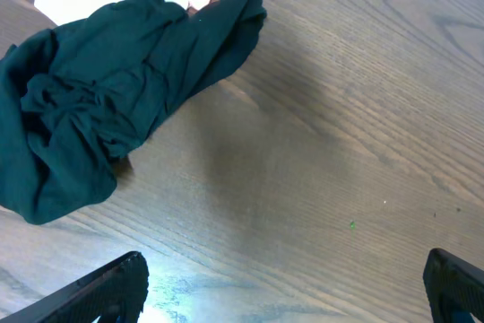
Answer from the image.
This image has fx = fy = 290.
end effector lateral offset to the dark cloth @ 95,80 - left by 6 inches
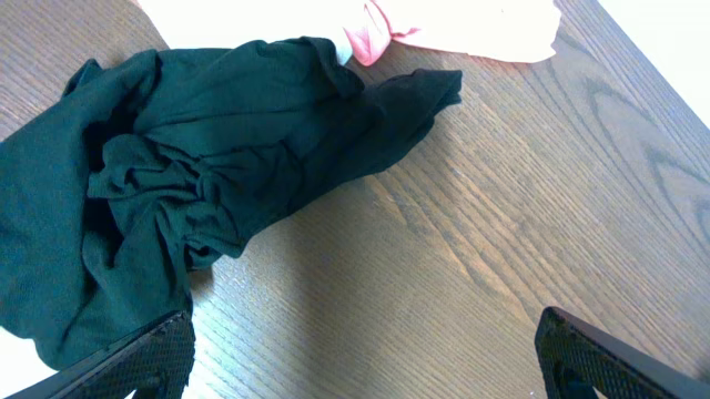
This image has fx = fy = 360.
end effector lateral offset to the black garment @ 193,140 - left by 3 inches
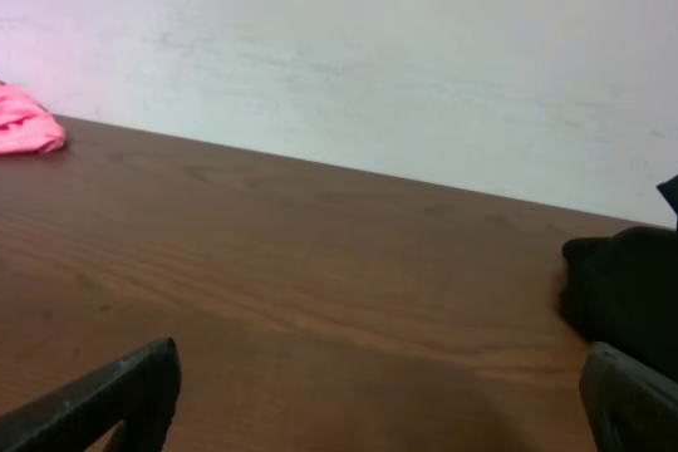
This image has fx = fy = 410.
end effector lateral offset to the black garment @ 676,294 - right by 8 inches
